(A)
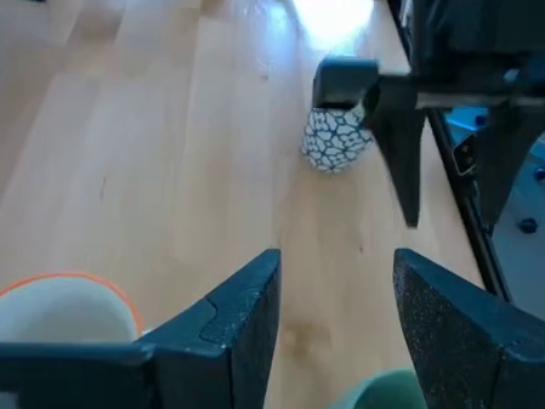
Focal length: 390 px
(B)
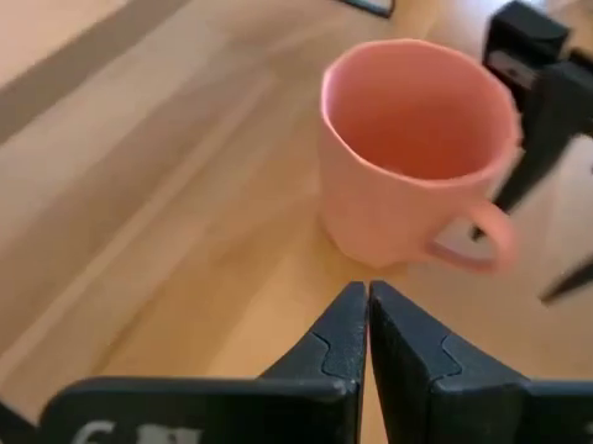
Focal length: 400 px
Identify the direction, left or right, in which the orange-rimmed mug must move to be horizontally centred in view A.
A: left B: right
B
